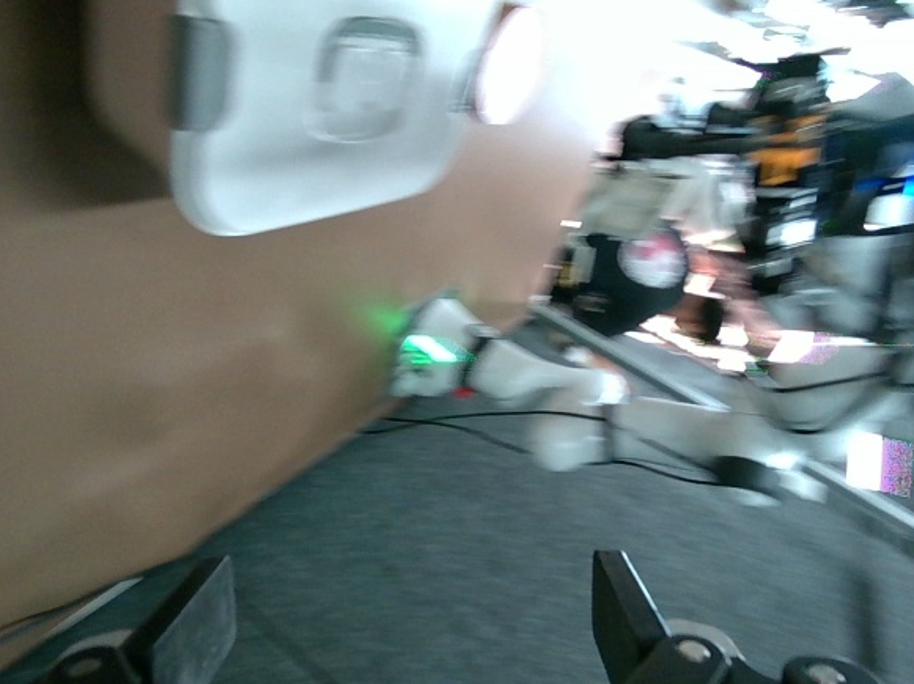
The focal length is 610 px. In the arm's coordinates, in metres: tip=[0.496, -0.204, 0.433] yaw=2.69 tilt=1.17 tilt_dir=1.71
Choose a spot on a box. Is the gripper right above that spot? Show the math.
Box: pixel (324, 109)
Going straight down, the gripper lands: left of the image
Offset right in the image: about 0.236 m
Offset up in the image: about -0.107 m
Image right, in the arm's axes = (cos(yaw), sin(yaw)) = (cos(2.69), sin(2.69)) = (-0.900, 0.436)
Image up, in the arm's axes = (-sin(yaw), cos(yaw)) = (-0.436, -0.900)
Move = offset right * image right + offset up * image up = 0.236 * (-0.900, 0.436) + (-0.107) * (-0.436, -0.900) = (-0.166, 0.199) m
Goal = tip + move = (0.496, -0.204) + (-0.166, 0.199) = (0.330, -0.005) m
Length of the move = sqrt((-0.166)^2 + 0.199^2) = 0.259 m
Lined up (within 0.02 m)? 0.259 >= 0.02, so no
